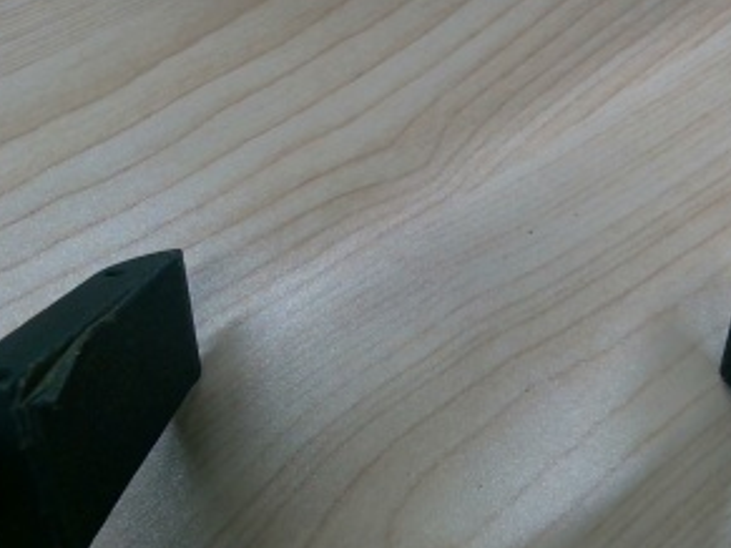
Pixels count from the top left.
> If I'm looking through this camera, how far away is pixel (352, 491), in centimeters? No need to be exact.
About 11 cm.
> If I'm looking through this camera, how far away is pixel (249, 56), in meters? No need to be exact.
Roughly 0.16 m from the viewpoint.
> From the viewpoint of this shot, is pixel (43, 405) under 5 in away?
yes
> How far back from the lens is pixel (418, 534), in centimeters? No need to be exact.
Pixel (418, 534) sits about 11 cm away.
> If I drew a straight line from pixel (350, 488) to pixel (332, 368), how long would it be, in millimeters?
About 26 mm, straight-line.
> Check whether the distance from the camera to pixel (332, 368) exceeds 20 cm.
no
